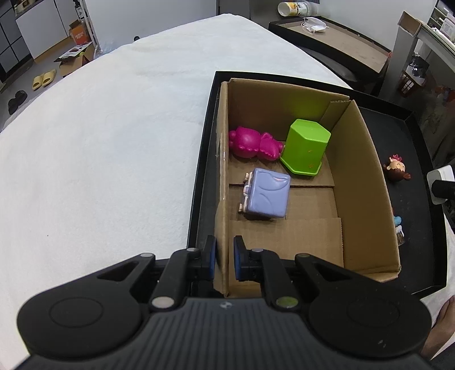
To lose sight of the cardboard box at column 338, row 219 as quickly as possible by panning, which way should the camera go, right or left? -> left
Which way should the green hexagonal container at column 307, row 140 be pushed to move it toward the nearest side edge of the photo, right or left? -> right
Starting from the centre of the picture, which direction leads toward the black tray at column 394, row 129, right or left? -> right
